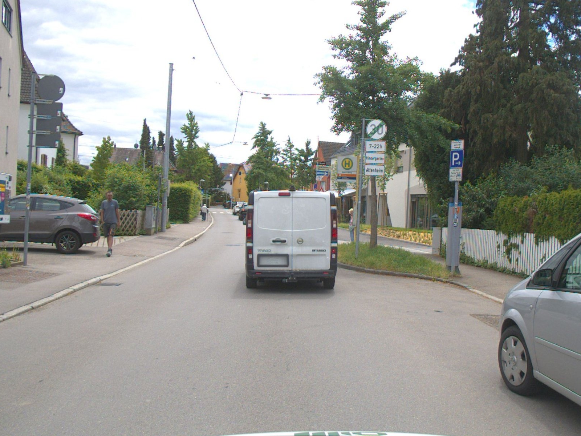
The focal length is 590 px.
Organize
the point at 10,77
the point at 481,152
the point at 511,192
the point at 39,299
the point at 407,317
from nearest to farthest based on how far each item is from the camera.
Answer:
1. the point at 407,317
2. the point at 39,299
3. the point at 511,192
4. the point at 481,152
5. the point at 10,77

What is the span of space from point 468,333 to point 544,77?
1369 cm

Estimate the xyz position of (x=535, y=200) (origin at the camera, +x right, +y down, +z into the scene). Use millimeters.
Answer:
(6213, -422, 14676)

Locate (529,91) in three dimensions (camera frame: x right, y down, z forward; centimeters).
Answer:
(814, -409, 1965)

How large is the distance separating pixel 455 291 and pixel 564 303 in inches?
316

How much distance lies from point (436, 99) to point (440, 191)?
3.83 metres

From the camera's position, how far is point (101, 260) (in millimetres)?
17235

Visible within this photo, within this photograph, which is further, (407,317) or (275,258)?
(275,258)

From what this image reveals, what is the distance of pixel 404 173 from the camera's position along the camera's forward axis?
4805cm

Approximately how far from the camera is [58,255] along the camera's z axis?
17.8m

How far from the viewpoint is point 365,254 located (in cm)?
1678

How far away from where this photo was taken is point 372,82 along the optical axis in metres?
17.4

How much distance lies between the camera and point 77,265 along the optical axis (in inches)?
600

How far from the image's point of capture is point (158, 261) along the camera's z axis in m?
17.9

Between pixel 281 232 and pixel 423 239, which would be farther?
pixel 423 239

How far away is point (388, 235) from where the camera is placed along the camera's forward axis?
126ft

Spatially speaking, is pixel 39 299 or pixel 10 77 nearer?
pixel 39 299

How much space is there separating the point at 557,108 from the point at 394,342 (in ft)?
45.6

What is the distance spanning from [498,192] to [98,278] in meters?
12.4

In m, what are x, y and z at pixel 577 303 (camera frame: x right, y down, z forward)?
(2.10, 0.60, 4.23)

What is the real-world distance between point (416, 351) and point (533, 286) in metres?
2.02

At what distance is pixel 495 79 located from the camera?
20282 millimetres

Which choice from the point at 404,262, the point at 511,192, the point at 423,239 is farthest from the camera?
the point at 423,239
